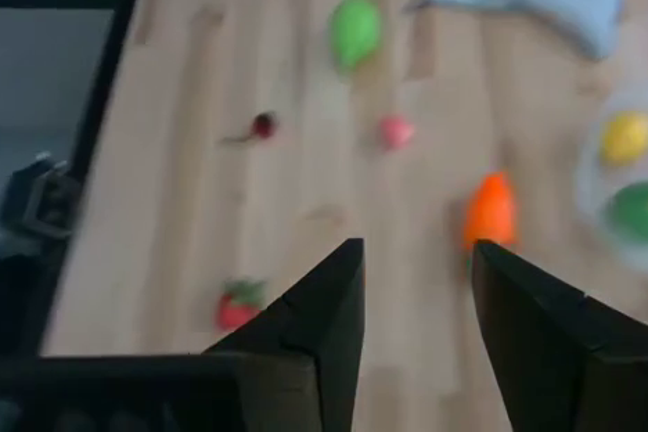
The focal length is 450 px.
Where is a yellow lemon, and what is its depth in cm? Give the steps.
Pixel: (627, 139)
Edge pixels: (627, 112), (627, 162)
Apparent size = 162 - 112 = 50 px
Physical size ≈ 4.4 cm
Distance from the camera = focal length × physical size / apparent size = 450 × 4.4 / 50 = 39.6 cm
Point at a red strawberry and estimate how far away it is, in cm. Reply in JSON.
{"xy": [240, 305], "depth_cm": 33.8}
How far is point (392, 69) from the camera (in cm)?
45.3
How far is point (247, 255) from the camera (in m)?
0.375
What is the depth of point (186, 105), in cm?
43.0
